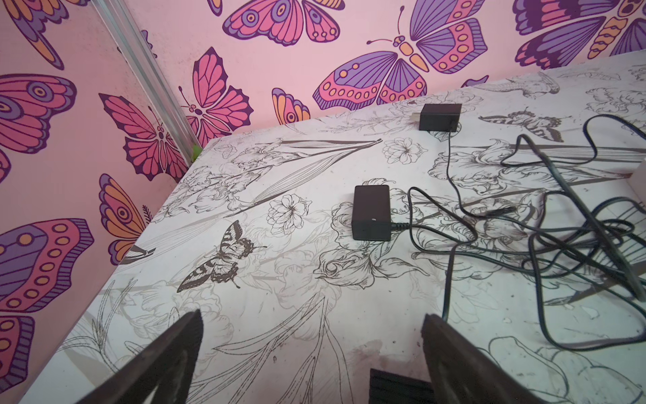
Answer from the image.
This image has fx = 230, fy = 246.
the black adapter @ 371,209 long side: 0.053 metres
the black adapter @ 371,209 width, estimated: 0.033 metres
camera depth of the black adapter @ 371,209: 0.210 metres
